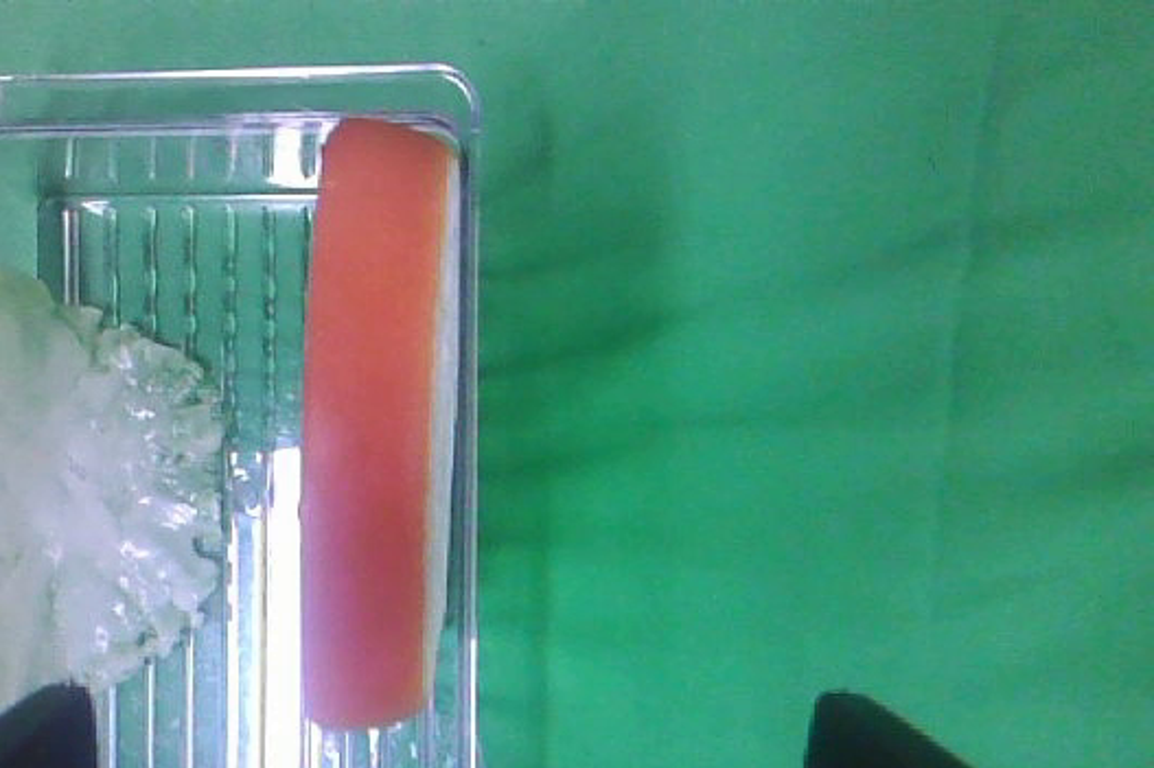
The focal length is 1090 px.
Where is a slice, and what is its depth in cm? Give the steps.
Location: (382, 285)
Edge pixels: (364, 724), (392, 123)
Size in the image = √((392 - 364)² + (724 - 123)²) = 602 px
Actual size ≈ 9.4 cm
Distance from the camera = focal length × actual size / size in the image = 1090 × 9.4 / 602 = 17.0 cm
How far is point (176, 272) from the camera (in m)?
0.29
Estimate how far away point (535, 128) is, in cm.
28.2
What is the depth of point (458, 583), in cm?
28.7
